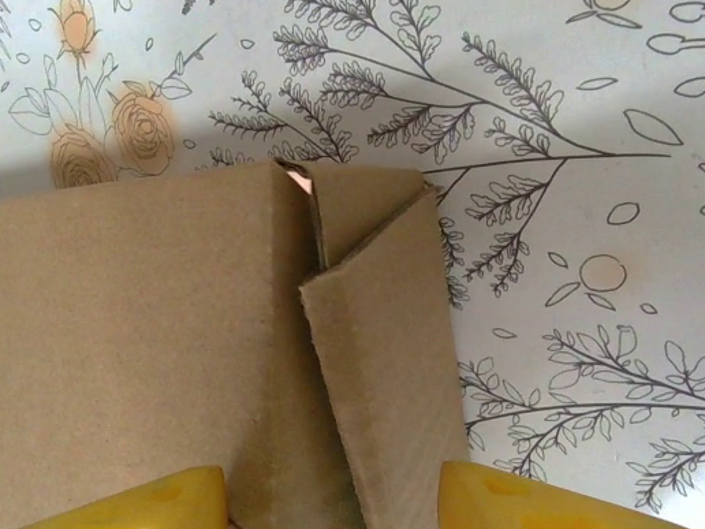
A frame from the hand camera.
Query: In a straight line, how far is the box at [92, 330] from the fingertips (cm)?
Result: 6.1 cm.
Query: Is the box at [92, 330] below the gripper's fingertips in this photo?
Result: No.
